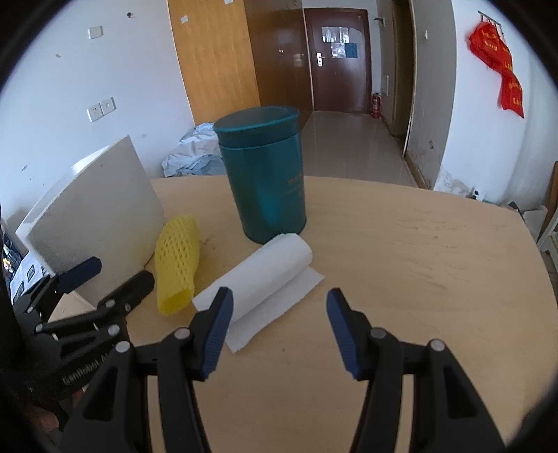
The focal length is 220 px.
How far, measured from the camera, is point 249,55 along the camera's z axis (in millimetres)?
986

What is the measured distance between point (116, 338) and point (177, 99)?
1.669 meters

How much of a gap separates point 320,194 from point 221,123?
18.2cm

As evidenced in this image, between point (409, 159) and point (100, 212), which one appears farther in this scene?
point (409, 159)

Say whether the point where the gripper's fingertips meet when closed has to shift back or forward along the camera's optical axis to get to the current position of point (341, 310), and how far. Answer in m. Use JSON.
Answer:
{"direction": "back", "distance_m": 0.036}

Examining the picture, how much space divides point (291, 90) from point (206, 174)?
151.0 cm

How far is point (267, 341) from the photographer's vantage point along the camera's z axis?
176 mm

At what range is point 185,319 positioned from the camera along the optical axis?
7.78 inches

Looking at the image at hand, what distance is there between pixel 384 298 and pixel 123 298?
0.725 feet

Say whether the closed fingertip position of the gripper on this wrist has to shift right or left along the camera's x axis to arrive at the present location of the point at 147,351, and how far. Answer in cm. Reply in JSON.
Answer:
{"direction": "left", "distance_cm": 5.6}

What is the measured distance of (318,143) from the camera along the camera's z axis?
7.281 feet

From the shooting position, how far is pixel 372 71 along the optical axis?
2.431 m

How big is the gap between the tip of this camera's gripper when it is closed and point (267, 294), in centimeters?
6.4

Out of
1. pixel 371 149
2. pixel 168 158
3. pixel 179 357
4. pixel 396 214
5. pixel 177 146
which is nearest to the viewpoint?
pixel 179 357

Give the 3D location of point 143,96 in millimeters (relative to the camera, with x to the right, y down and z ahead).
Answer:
(-838, -863, 898)

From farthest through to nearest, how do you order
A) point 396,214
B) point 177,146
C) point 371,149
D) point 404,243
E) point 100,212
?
1. point 371,149
2. point 177,146
3. point 396,214
4. point 404,243
5. point 100,212

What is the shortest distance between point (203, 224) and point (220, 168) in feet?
3.057

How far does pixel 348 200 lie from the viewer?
0.969ft

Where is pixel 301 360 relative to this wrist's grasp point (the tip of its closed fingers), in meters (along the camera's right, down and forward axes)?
(0.017, 0.068, 0.030)

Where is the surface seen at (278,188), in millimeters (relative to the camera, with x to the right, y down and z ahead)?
(-1, -48, 208)

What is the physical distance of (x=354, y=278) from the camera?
209 millimetres

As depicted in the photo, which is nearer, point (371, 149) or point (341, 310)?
point (341, 310)

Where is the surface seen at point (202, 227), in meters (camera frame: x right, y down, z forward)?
(-0.112, -0.015, 0.296)

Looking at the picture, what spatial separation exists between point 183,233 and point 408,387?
0.870ft

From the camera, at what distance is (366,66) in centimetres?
240.3

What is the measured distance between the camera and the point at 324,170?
1786 millimetres

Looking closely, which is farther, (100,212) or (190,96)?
(190,96)
